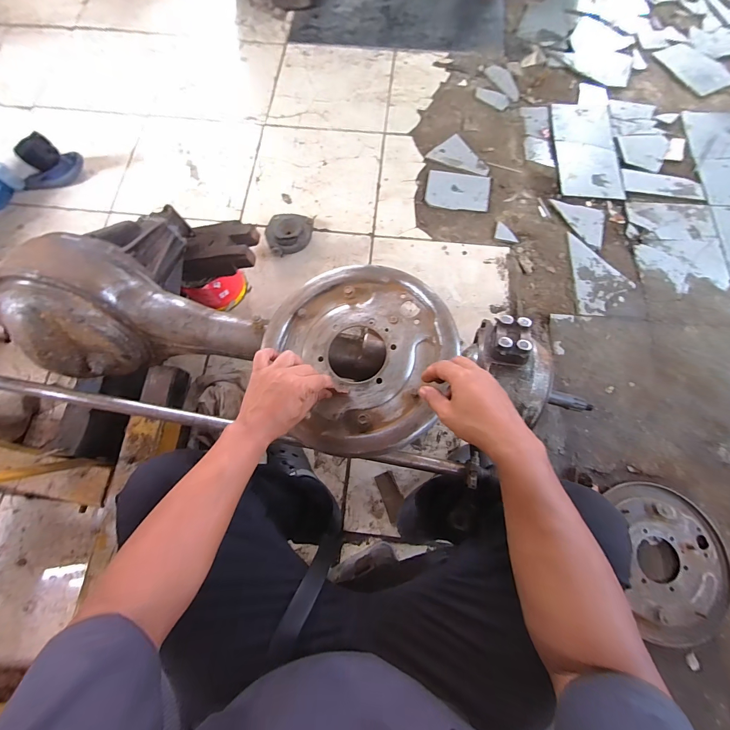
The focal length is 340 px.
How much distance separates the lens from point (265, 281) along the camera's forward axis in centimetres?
96.2

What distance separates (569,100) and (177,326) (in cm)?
141.0

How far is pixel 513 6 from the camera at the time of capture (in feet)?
4.181

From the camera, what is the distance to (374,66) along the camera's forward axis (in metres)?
1.203

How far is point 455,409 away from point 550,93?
1349 mm

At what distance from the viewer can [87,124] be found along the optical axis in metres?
1.102

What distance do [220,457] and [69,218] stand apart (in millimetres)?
1122

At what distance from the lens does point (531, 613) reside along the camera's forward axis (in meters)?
0.325

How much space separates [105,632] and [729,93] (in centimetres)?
203.1

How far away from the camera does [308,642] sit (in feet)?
1.225

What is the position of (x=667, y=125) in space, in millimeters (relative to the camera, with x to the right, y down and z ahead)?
(977, -774, 1108)

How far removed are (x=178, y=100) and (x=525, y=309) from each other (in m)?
1.307

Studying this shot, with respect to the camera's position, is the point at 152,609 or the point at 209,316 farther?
the point at 209,316

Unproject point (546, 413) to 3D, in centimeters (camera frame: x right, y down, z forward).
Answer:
(44.8, 11.9, 84.4)

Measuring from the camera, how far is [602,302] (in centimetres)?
92.2

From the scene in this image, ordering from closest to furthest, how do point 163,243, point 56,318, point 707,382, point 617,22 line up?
1. point 56,318
2. point 163,243
3. point 707,382
4. point 617,22

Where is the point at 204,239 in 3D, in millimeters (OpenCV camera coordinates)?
(-364, -284, 776)

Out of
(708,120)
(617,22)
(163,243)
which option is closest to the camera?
(163,243)

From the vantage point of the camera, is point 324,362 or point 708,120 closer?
point 324,362

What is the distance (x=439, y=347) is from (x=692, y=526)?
0.733 meters

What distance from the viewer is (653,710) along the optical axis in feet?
0.839

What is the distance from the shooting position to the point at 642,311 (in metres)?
0.917
